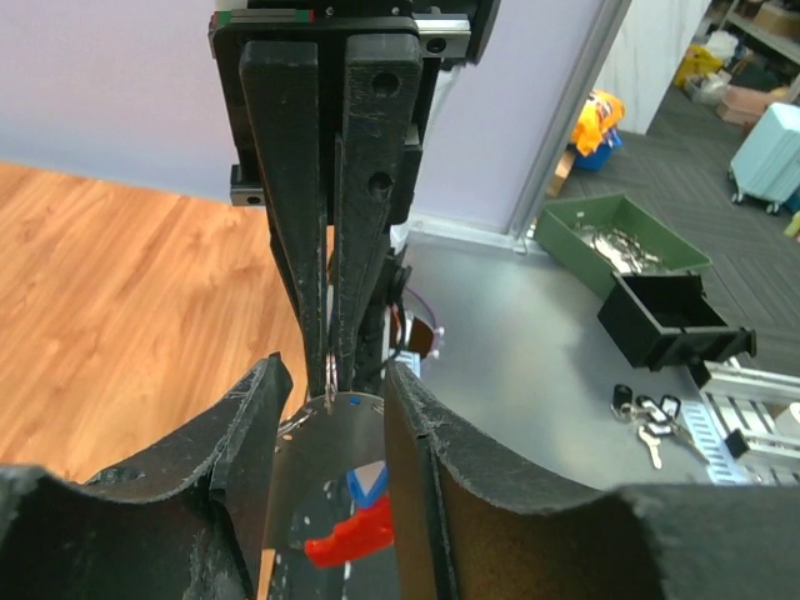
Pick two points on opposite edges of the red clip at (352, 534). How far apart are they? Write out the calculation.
Real span ≈ 1.6 cm
Edge pixels: (344, 521), (365, 555)
Apparent span = √((365 - 344)² + (555 - 521)²) = 40 px
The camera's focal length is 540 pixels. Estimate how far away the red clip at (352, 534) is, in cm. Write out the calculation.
Depth = focal length × real span / apparent span = 540 × 1.6 / 40 = 21.6 cm
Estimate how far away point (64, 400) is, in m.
0.565
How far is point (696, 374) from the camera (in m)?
0.721
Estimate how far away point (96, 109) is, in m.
0.873
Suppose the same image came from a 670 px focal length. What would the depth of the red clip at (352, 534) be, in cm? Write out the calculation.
Depth = focal length × real span / apparent span = 670 × 1.6 / 40 = 26.8 cm
